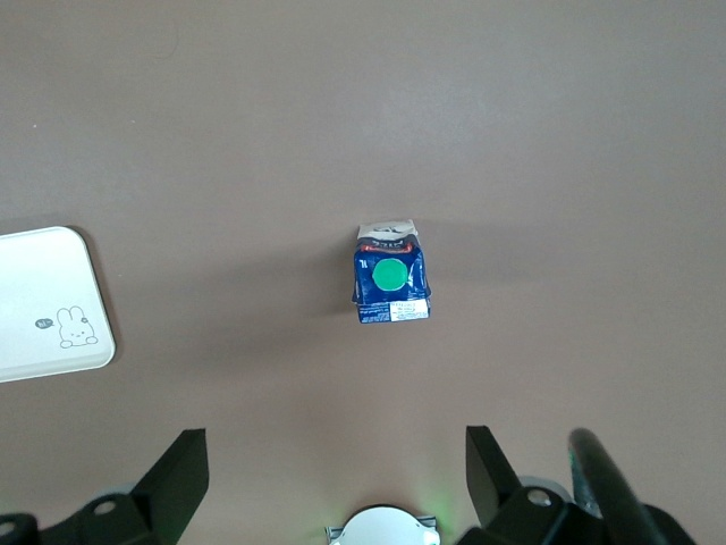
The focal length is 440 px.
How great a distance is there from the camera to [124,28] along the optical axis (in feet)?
1.88

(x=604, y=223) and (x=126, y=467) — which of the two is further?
(x=126, y=467)

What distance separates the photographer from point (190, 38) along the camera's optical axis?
575 mm

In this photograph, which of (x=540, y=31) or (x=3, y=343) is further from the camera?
(x=3, y=343)

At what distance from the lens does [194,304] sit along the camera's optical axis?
2.151 ft

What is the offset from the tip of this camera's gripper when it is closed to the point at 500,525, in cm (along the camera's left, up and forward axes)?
(-4.0, 0.5, -6.9)

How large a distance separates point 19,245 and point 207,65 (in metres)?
0.38

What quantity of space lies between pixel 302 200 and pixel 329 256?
0.288 feet

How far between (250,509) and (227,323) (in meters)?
0.33

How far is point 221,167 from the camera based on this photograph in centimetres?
61.1

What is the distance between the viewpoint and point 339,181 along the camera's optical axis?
61.3 cm

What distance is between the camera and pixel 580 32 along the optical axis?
1.860ft

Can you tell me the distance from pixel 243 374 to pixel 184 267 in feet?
0.61

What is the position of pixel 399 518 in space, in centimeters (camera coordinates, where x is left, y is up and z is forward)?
(-5.5, -39.7, 71.0)

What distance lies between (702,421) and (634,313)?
0.725 ft

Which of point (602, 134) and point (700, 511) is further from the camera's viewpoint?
point (700, 511)

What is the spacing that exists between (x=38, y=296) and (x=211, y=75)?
16.38 inches

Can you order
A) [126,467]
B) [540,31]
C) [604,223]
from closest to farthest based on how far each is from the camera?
[540,31]
[604,223]
[126,467]

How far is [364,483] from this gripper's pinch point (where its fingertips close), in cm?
62.5

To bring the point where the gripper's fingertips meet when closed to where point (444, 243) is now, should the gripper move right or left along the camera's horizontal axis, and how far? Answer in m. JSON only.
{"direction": "right", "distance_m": 0.123}

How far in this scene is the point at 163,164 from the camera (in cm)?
61.1

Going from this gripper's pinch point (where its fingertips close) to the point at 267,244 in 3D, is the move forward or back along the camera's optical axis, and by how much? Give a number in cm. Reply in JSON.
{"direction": "forward", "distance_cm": 47.0}

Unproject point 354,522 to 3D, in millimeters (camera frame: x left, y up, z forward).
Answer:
(19, -407, 715)

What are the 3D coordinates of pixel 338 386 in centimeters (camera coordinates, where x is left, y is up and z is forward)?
(4.2, -17.4, 68.2)

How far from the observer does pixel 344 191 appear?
616mm

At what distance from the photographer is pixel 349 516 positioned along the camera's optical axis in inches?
28.91

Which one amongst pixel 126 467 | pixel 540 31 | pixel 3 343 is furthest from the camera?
pixel 126 467
